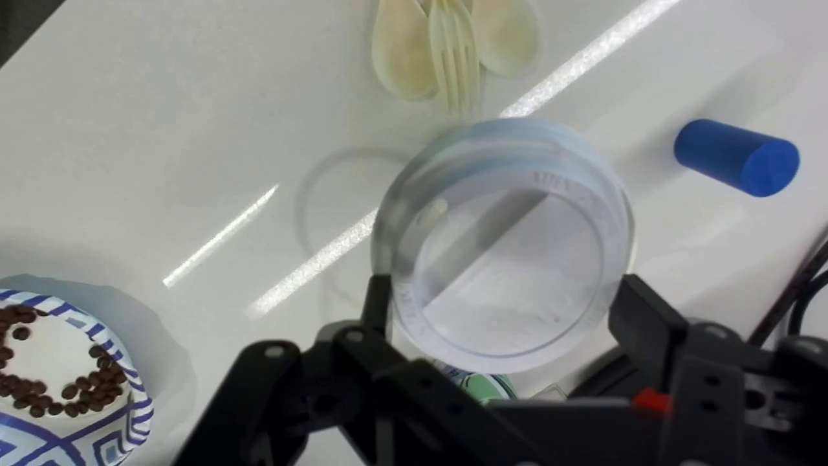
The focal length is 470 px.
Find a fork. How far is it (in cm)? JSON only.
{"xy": [455, 57], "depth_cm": 24.8}
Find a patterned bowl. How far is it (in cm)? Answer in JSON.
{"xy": [96, 437], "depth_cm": 32.2}
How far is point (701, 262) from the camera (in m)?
0.321
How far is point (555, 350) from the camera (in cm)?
17.7
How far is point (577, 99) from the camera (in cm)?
27.3
